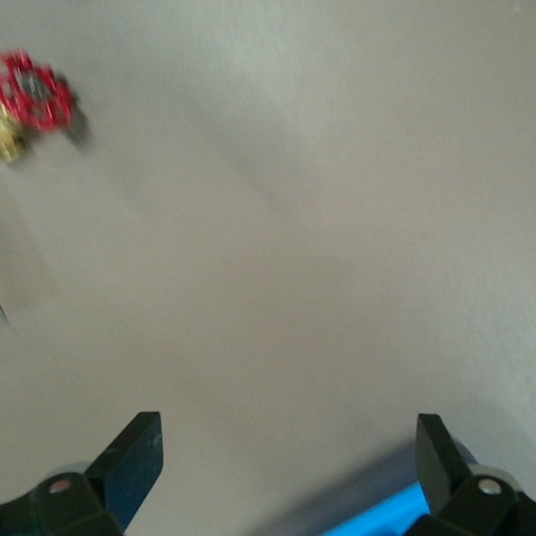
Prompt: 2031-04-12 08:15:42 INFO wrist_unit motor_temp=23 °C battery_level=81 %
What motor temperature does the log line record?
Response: 23 °C

Prompt: How far must I translate sideways so my jaws align with the red-handled brass valve near x=18, y=101? (in centimeters) Roughly is fine.
Response: 18 centimeters to the left

Prompt: fingertips to the red-handled brass valve near x=18, y=101, forward component along the gripper's pointing direction only? (in centimeters) Roughly is fine.
Response: 12 centimeters

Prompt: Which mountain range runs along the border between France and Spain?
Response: The Pyrenees run along the border between France and Spain.

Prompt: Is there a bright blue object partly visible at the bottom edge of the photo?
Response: Yes, it is

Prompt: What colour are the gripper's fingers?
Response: Black

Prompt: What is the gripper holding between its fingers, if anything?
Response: Nothing

